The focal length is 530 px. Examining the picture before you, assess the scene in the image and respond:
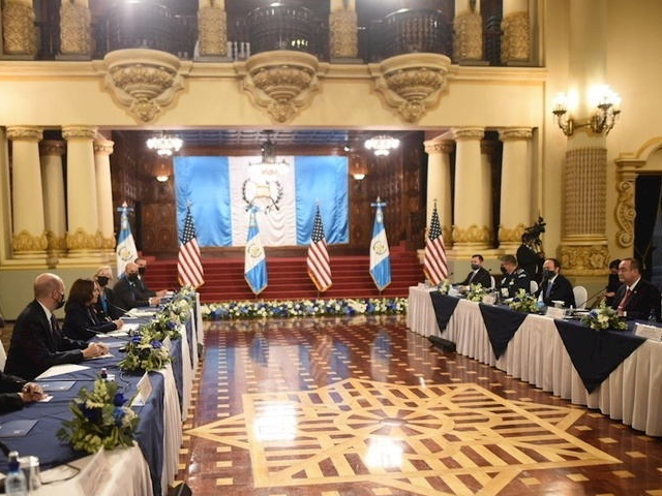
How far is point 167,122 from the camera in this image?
1013cm

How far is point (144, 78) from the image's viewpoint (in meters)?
9.57

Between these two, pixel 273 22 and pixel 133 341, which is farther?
pixel 273 22

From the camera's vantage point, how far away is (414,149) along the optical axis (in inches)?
606

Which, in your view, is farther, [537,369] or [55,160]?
[55,160]

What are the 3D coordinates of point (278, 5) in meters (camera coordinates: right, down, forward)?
(-1.01, -4.65, 10.15)

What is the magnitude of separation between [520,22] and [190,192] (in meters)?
10.3

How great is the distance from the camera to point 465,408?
5328mm

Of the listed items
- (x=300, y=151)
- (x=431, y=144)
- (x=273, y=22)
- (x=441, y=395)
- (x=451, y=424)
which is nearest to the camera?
(x=451, y=424)

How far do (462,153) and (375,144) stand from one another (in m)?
2.99

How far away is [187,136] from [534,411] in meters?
12.9

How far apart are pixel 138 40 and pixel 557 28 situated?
8.43 m

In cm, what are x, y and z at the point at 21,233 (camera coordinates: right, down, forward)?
(-586, -28, 966)

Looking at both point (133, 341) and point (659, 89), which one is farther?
point (659, 89)

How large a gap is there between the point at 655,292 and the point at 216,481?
186 inches

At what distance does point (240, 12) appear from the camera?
13938mm

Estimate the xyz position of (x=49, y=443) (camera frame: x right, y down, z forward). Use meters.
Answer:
(-1.20, 0.84, 2.18)

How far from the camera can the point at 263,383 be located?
20.1 ft

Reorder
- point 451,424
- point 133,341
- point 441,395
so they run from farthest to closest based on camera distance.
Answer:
1. point 441,395
2. point 451,424
3. point 133,341

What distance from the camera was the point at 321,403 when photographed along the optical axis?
5414mm

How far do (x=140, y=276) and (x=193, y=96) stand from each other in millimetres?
3797

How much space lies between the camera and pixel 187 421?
4.88 metres

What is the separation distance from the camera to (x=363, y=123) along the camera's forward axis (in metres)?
10.9
